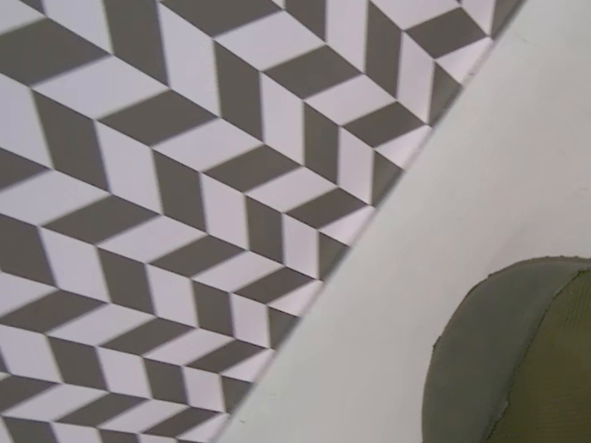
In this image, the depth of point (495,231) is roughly 0.220 meters.
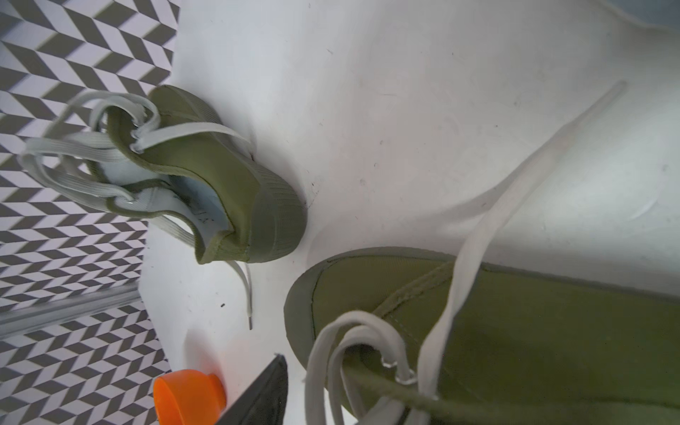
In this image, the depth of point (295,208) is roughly 0.194 meters.
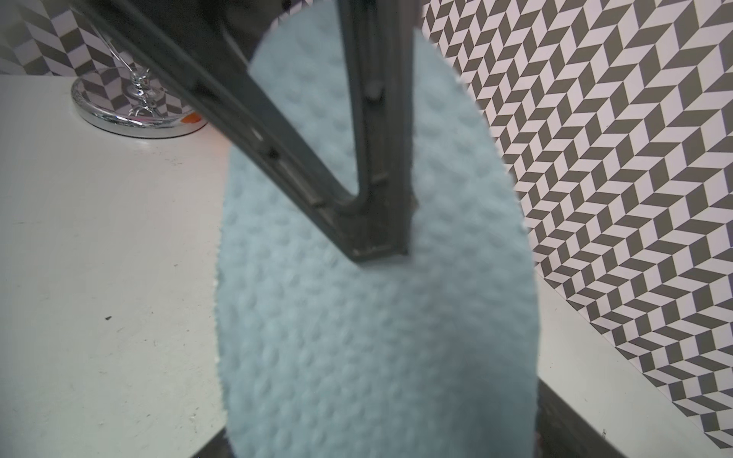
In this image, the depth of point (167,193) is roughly 0.318 meters.
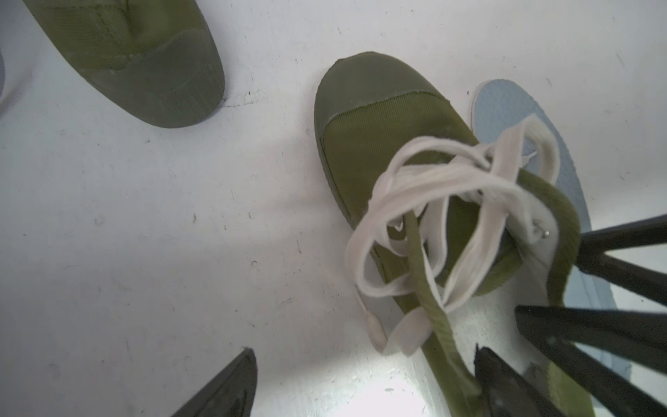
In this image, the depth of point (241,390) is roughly 0.081 meters.
